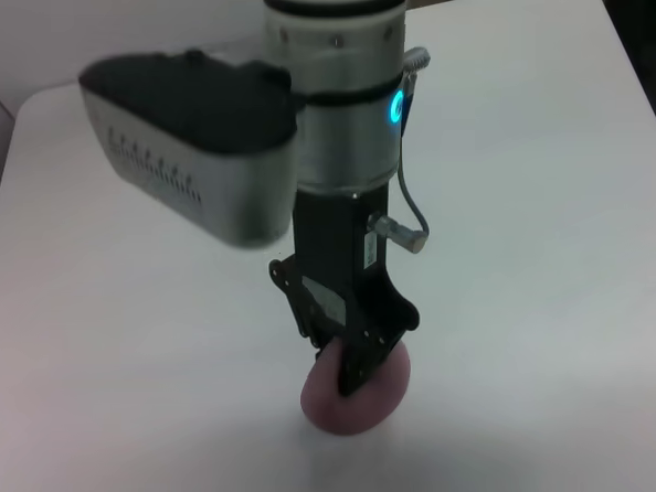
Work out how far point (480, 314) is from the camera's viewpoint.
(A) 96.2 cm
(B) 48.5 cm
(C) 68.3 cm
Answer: (B)
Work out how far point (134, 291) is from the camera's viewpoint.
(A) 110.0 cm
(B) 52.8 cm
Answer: (B)
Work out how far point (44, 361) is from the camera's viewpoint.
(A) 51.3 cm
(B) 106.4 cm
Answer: (A)
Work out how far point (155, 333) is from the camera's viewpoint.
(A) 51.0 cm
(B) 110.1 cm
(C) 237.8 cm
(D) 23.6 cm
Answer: (A)
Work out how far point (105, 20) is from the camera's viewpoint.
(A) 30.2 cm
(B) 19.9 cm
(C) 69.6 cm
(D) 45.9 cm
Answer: (C)
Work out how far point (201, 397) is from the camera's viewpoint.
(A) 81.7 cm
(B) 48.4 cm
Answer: (B)
